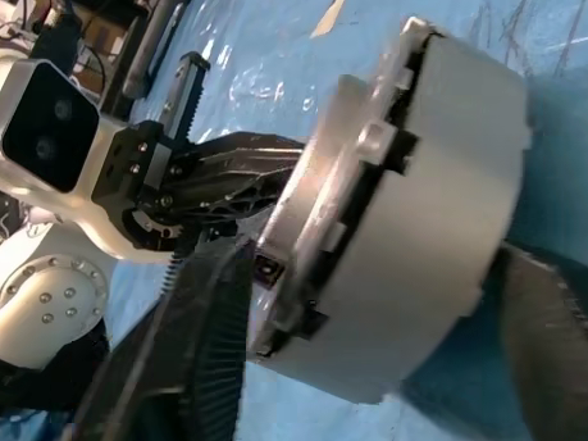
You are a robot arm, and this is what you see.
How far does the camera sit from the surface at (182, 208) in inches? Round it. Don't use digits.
eight inches

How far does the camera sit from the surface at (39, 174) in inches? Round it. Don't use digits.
seven inches

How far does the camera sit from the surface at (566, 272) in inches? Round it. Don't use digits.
three inches

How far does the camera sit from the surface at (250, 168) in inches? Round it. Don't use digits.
seven inches

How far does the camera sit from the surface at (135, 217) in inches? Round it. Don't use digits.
eight inches

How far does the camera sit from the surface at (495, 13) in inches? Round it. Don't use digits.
seven inches

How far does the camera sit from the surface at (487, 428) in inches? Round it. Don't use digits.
five inches

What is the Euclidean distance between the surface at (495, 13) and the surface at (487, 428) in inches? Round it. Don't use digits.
five inches

